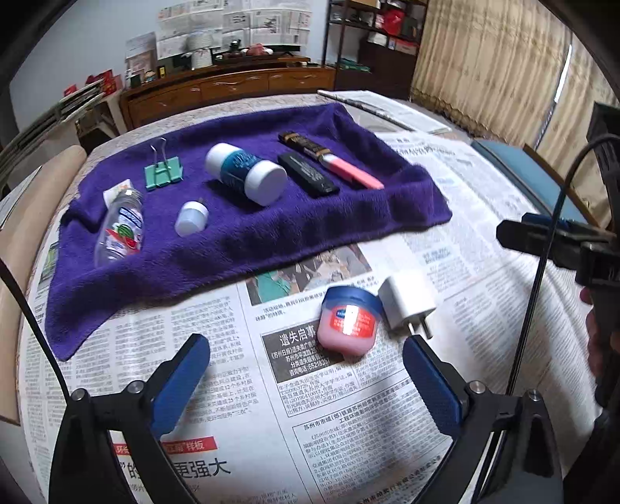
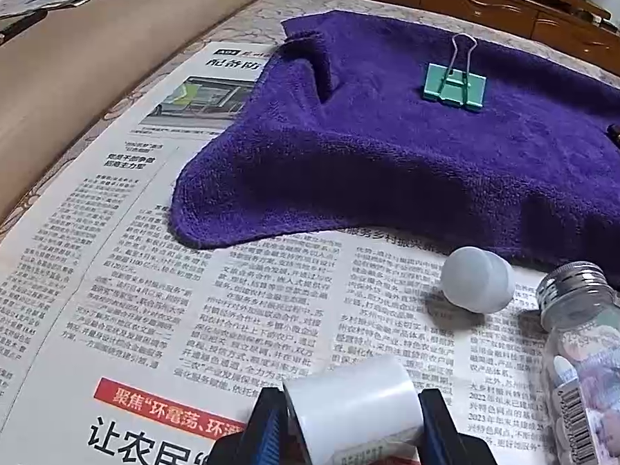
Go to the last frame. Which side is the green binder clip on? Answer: right
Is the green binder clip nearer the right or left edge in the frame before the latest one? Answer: left
